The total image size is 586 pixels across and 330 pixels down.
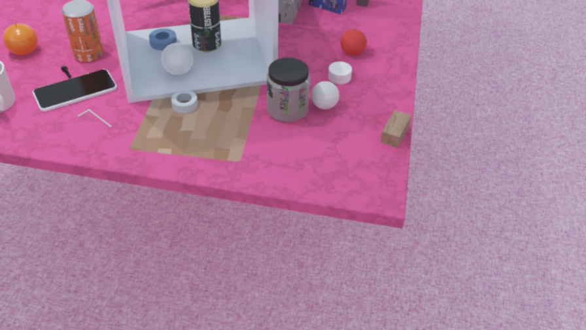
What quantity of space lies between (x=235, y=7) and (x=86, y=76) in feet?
1.41

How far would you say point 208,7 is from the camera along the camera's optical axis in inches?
51.45

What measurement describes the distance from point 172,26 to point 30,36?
1.030 ft

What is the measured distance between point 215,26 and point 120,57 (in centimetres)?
24.6

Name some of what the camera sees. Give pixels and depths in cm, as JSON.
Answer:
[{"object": "phone", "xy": [74, 90], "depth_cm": 128.4}, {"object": "ball", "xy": [177, 58], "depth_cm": 127.8}]

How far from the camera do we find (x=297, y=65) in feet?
3.94

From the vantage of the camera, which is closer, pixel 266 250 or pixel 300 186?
pixel 300 186

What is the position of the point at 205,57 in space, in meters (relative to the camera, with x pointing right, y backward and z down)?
(-0.195, -1.374, -0.241)

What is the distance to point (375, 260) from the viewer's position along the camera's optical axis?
73.98 inches

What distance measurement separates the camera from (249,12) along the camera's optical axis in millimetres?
1480

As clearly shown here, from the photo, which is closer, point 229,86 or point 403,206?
point 403,206

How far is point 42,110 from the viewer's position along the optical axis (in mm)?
1243

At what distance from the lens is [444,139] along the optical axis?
227.8 cm

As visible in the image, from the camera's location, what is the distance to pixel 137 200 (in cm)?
202.6

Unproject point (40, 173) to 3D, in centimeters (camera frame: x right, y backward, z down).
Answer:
(-86.6, -210.3, 2.8)

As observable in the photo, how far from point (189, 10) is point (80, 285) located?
916 mm

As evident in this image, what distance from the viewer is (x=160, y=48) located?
1384mm
